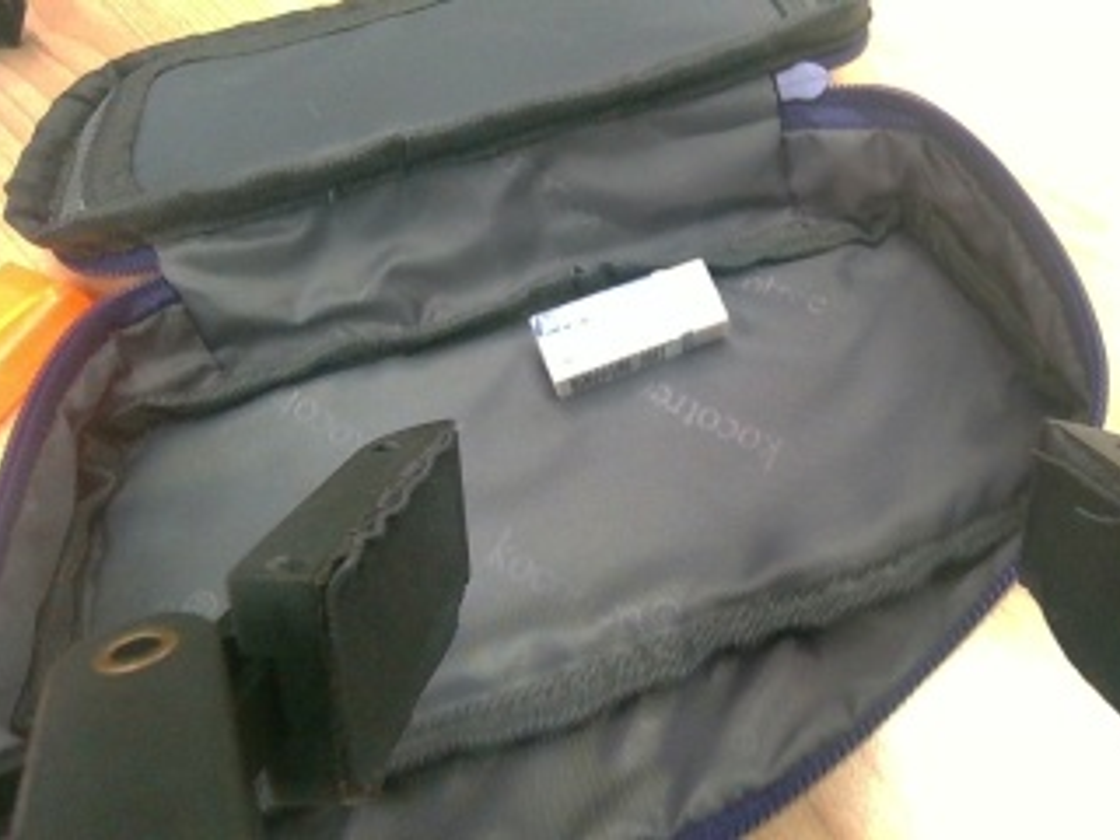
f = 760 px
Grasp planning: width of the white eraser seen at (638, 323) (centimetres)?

2 centimetres

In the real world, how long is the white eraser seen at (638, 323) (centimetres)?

4 centimetres

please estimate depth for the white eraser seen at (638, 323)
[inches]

7 inches

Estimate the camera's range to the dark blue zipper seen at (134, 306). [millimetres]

170 millimetres

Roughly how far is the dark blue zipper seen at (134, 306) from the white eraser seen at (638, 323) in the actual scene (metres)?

0.11 metres

